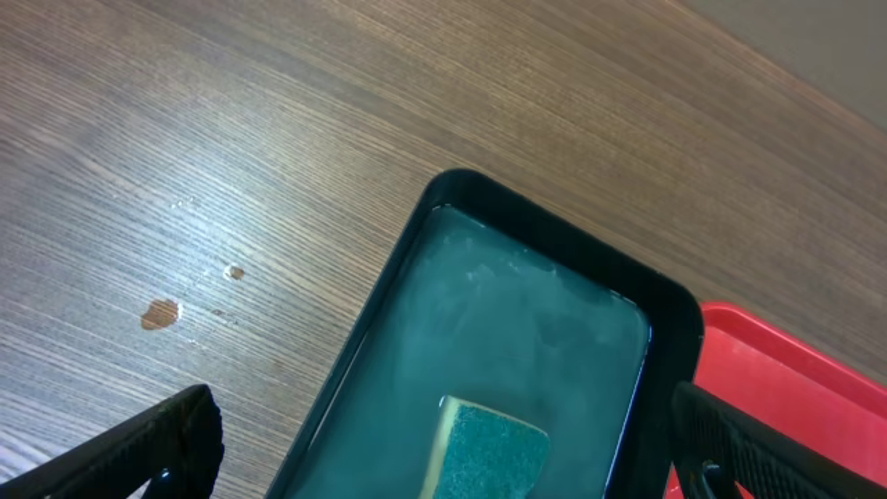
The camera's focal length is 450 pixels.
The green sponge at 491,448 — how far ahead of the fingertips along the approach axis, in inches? approx. 3.6 in
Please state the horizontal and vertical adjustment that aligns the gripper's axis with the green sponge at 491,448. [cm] 2.5 cm to the right, 12.0 cm down
